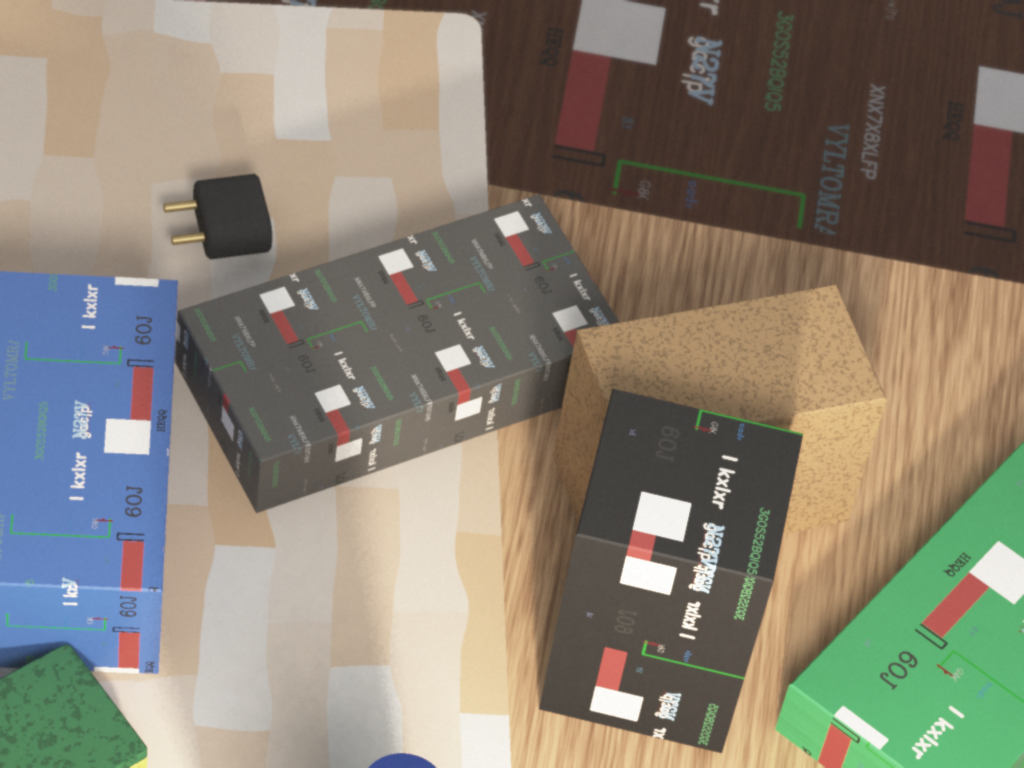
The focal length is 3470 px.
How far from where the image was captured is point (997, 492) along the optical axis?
1.488 m

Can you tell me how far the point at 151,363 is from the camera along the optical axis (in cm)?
144.8

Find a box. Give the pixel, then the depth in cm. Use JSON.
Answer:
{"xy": [670, 570], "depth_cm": 134.4}

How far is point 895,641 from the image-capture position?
1.437 meters

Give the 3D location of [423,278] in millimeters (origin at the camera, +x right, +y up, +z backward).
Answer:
(-39, 46, -1521)

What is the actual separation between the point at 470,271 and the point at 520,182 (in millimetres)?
1133

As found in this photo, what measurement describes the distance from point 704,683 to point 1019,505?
17.7 cm

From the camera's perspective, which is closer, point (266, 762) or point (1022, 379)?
point (266, 762)

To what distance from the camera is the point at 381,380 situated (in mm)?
1485

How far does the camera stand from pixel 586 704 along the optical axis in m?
1.431

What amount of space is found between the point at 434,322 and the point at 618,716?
196 mm

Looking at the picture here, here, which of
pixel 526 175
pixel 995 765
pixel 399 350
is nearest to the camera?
pixel 995 765

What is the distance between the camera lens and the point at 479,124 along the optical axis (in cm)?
163.0

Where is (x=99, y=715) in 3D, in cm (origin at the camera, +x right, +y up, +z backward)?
(-16.5, -13.3, -138.9)

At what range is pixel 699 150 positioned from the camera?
2.693 m

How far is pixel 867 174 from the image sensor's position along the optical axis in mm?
2696

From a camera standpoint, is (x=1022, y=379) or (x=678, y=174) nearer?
(x=1022, y=379)

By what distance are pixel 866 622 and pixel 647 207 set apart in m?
1.235
